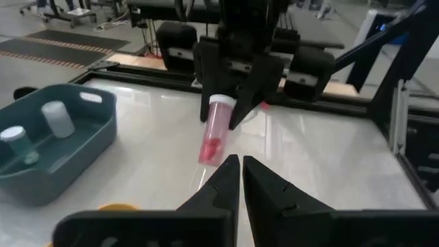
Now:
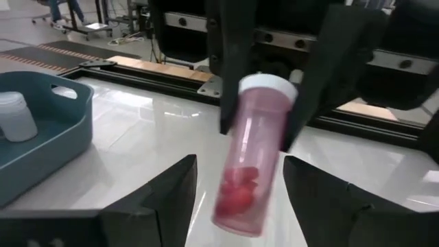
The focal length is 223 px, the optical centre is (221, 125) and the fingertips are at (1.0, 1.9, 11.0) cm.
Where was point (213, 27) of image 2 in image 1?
[197, 60]
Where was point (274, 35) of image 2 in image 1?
[233, 62]
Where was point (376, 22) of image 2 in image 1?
[280, 63]
